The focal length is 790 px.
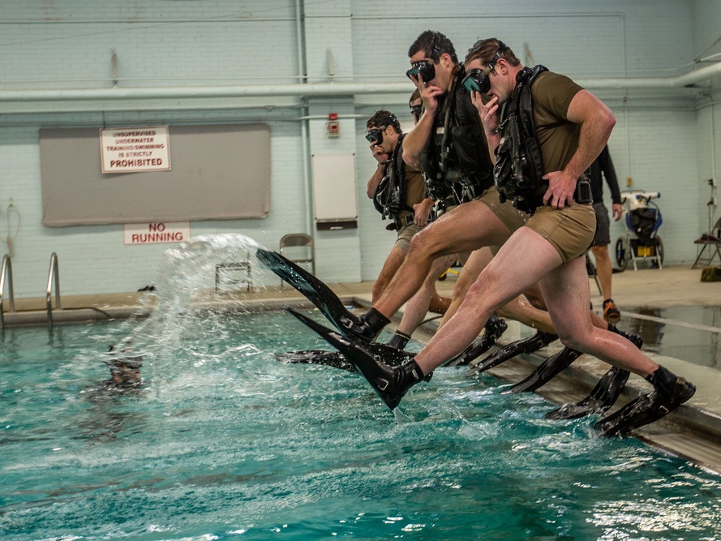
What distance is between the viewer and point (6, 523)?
2983 mm

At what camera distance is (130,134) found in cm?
1515

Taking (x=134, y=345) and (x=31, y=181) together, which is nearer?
(x=134, y=345)

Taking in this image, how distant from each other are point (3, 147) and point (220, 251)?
502cm

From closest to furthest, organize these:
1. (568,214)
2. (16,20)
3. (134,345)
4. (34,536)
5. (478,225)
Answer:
(34,536) < (568,214) < (478,225) < (134,345) < (16,20)

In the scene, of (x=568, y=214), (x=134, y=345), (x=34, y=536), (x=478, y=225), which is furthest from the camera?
(x=134, y=345)

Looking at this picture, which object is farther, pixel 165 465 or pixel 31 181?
pixel 31 181

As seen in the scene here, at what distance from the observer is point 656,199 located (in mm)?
16673

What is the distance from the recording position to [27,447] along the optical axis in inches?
168

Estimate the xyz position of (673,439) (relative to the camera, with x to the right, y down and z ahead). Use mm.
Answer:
(1515, 816, 3794)

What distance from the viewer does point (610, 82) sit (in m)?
15.3

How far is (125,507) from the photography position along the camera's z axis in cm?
311

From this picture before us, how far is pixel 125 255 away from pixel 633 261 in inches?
407

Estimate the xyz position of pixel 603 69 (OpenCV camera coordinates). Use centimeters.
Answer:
(512, -423, 1650)

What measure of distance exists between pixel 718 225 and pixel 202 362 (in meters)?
12.3

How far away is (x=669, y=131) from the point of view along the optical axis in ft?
54.9

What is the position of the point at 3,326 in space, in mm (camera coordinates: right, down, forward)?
(-4779, 750, 10635)

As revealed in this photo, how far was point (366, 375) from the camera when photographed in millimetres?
3572

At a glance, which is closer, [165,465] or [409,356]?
[165,465]

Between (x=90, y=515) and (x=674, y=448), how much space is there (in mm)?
2551

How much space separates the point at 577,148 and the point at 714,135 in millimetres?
14249

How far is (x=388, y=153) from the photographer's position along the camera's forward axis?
636cm

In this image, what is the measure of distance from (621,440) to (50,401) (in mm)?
3874
